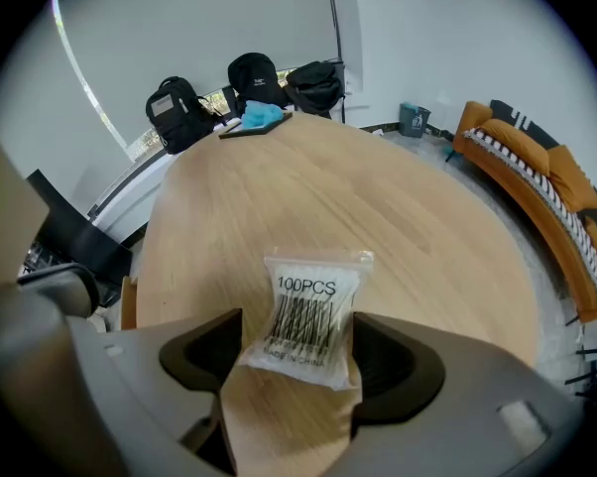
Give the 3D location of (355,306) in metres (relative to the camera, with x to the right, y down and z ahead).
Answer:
(0.044, 0.053, 0.105)

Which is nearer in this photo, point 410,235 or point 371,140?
point 410,235

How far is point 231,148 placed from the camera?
334 millimetres

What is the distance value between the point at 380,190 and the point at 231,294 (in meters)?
0.201

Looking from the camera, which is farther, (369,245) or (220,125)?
(220,125)

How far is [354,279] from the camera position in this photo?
0.099m

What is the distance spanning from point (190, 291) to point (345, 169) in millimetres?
252

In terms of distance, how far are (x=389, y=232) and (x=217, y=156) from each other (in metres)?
0.409

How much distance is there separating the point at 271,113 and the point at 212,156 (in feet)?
0.643

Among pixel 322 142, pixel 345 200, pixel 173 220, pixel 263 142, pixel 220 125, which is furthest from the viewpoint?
pixel 220 125

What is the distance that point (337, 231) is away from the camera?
14.6 centimetres

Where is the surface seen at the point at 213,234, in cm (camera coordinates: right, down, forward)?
(-10.9, -0.5, 17.6)

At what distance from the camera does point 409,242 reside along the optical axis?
0.410ft

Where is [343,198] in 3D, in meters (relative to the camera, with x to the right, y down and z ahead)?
(0.053, -0.047, 0.169)

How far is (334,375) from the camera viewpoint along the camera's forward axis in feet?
0.211

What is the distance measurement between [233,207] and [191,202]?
0.108 metres

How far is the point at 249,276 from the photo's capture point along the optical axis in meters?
0.137

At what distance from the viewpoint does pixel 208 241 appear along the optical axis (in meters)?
0.171

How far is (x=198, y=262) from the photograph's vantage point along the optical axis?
0.515ft

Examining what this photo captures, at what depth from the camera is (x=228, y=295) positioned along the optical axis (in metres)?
0.130

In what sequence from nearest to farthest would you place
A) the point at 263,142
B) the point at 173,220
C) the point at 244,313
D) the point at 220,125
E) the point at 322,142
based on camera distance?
1. the point at 244,313
2. the point at 173,220
3. the point at 322,142
4. the point at 263,142
5. the point at 220,125

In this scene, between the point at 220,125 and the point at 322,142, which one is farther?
the point at 220,125

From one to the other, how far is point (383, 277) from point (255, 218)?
15.0 cm
